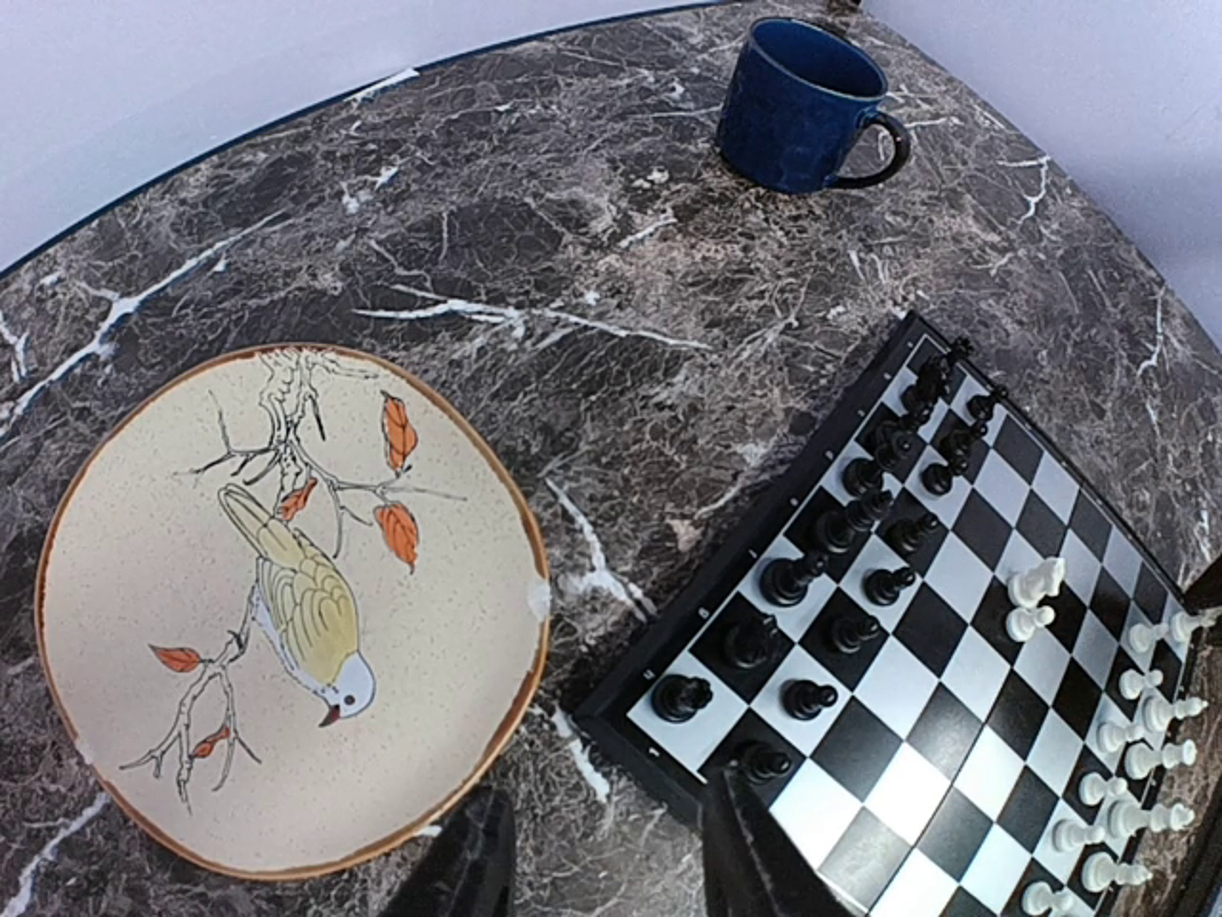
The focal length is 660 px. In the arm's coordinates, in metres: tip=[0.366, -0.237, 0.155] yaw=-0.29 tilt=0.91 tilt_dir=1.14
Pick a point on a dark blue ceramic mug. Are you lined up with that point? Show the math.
Dark blue ceramic mug: pixel (800, 106)
Going straight down, the gripper lands at: (538, 788)
Offset right in the picture ≈ 0.127 m
Offset up in the picture ≈ 0.324 m
Picture right, in the arm's axes = (cos(yaw), sin(yaw)) = (cos(-0.29), sin(-0.29)) = (0.958, -0.286)
Picture up, in the arm's axes = (-sin(yaw), cos(yaw)) = (0.286, 0.958)
Move = offset right * picture right + offset up * picture up = 0.127 * (0.958, -0.286) + 0.324 * (0.286, 0.958) = (0.214, 0.274) m
New position = tip + move = (0.366, -0.237) + (0.214, 0.274) = (0.580, 0.037) m
Length of the move = sqrt(0.214^2 + 0.274^2) = 0.348 m
Lined up (within 0.02 m)? 0.348 >= 0.02, so no
